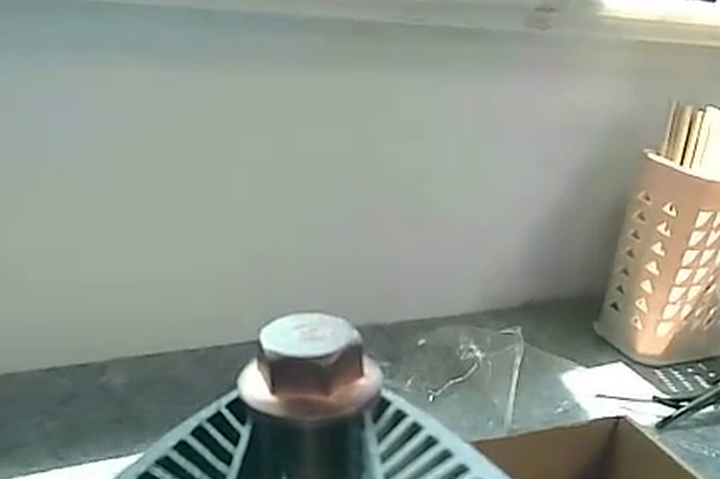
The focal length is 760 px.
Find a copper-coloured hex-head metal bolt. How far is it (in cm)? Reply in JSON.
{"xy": [312, 375], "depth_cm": 10.7}
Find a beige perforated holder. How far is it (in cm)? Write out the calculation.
Location: (667, 308)
Edges: (660, 363), (702, 176)
Size in pixels = √((702 − 660)² + (363 − 176)²) = 192 px
Physical size ≈ 15.7 cm
Depth = focal length × physical size ÷ size in pixels = 760 × 15.7 ÷ 192 = 62.1 cm
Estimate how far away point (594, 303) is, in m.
0.715
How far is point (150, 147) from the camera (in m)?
0.480
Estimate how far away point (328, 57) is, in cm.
50.8
